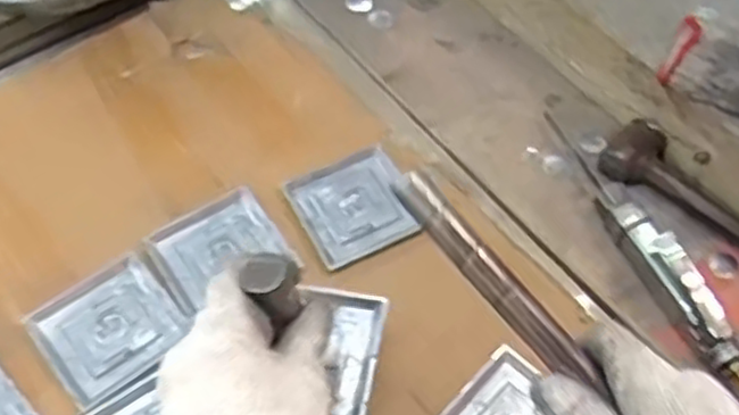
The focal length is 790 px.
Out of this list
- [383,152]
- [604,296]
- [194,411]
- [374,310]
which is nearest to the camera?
[194,411]

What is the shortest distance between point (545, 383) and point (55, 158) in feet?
1.446

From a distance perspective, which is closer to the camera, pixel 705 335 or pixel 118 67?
pixel 705 335

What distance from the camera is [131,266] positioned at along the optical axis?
580 millimetres

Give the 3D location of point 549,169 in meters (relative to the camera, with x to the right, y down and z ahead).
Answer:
(0.147, -0.031, 0.641)

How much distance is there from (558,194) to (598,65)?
121mm

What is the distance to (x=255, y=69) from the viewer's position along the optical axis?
0.697 m

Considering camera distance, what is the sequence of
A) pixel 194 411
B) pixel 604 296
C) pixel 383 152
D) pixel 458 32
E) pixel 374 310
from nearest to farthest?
pixel 194 411 < pixel 374 310 < pixel 604 296 < pixel 383 152 < pixel 458 32

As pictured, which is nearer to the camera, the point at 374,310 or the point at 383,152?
the point at 374,310

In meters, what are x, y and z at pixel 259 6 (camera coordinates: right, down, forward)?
(-0.104, -0.192, 0.753)

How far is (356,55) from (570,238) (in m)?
0.259

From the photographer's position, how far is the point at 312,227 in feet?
1.980

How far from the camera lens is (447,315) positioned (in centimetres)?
56.3

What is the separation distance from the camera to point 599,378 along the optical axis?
39.1 cm

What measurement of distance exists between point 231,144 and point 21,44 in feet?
0.750

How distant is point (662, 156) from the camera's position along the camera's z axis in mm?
632

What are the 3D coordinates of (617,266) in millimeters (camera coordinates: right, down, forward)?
(185, 44, 587)

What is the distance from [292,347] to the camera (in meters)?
0.417

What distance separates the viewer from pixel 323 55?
0.712 meters

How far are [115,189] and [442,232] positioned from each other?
1.064 ft

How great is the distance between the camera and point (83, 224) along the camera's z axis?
606mm

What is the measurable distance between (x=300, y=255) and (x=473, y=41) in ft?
0.926

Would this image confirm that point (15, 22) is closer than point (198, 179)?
No
